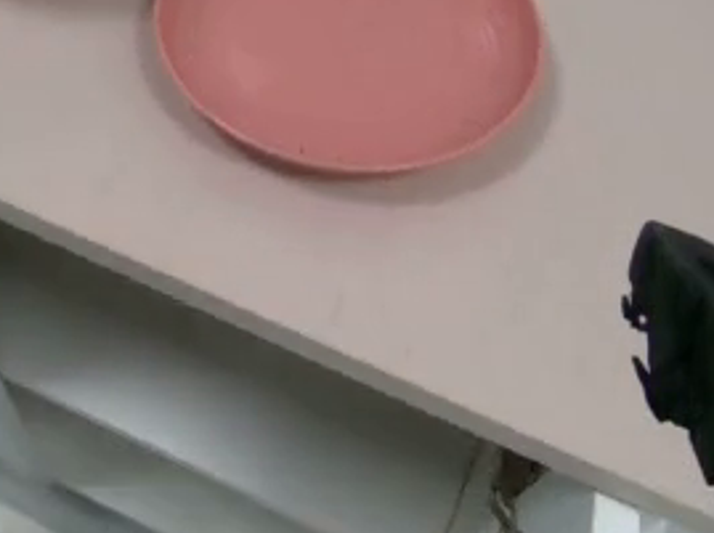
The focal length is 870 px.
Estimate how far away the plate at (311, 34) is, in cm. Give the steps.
Real size ≈ 16.7 cm
Opposite edges: (157, 34), (540, 34)
Apparent size = 540 - 157 = 383 px
Distance from the camera = focal length · real size / apparent size = 870 · 16.7 / 383 = 37.9 cm
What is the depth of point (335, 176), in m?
0.358
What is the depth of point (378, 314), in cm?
33.3
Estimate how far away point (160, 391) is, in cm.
65.7
